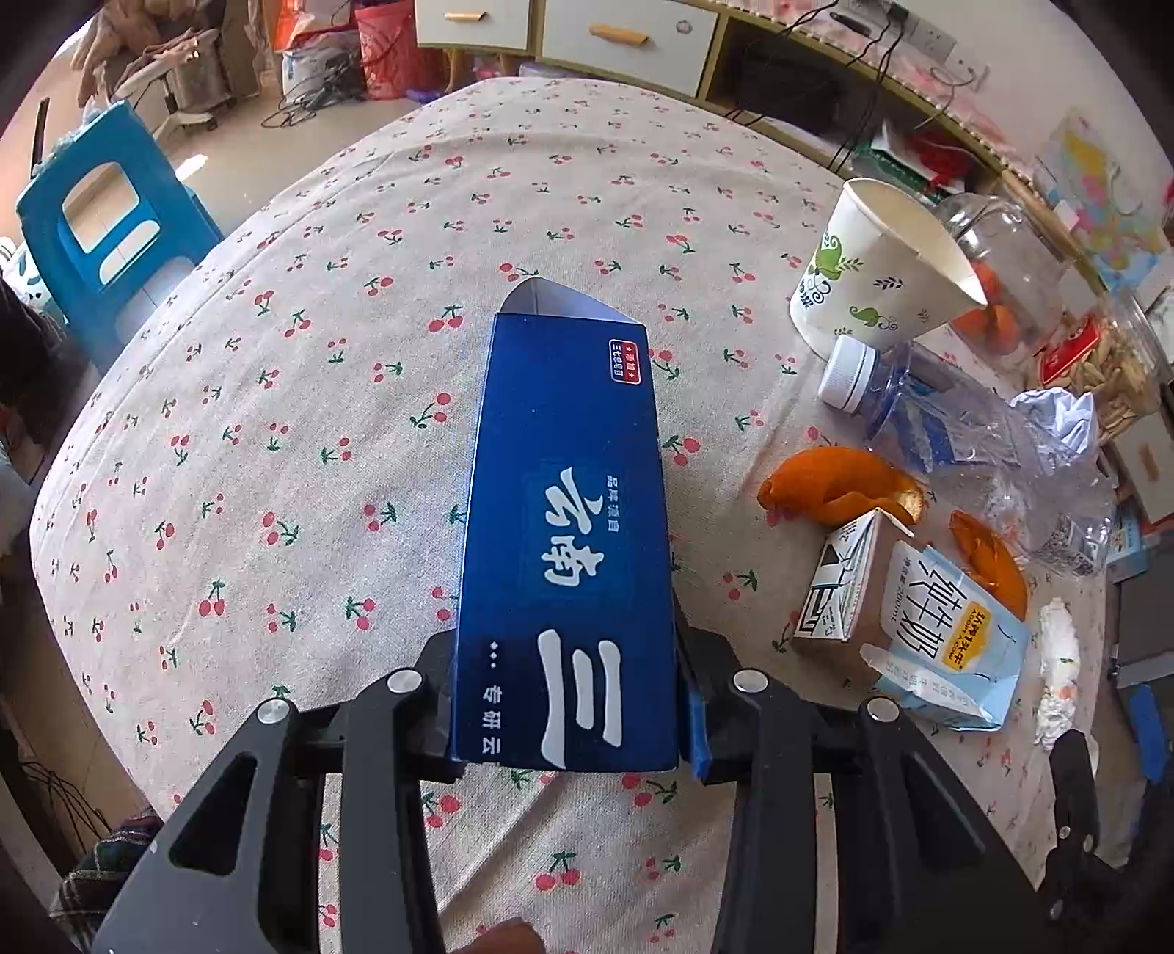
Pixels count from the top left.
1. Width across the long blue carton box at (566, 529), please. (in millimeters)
38
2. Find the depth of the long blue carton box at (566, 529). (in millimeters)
85
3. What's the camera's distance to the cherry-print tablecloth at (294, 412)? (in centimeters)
15.7
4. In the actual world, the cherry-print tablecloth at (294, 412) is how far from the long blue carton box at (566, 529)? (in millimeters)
140
